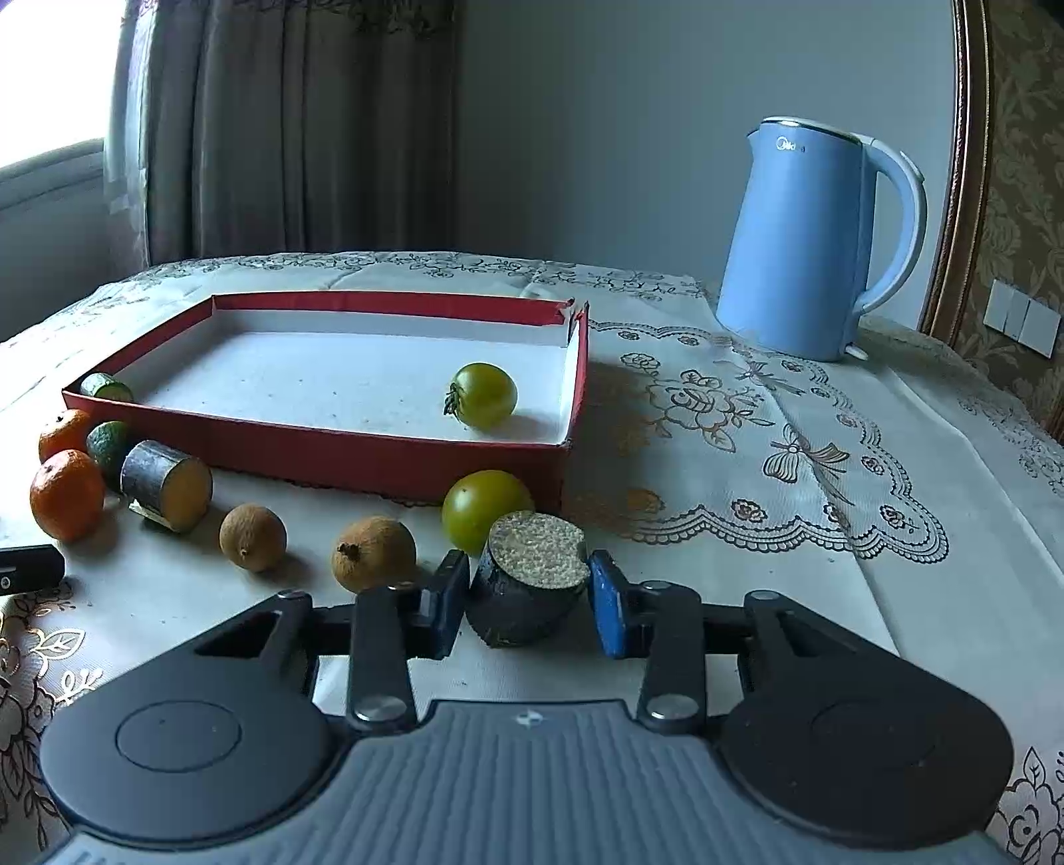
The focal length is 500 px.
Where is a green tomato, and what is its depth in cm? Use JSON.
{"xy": [484, 394], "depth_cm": 24.4}
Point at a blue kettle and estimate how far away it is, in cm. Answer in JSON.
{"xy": [812, 240], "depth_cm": 36.8}
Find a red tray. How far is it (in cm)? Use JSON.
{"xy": [333, 446], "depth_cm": 19.3}
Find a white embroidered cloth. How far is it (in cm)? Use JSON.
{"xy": [798, 466], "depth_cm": 24.9}
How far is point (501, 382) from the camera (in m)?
0.248
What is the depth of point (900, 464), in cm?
26.1
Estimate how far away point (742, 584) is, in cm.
17.9
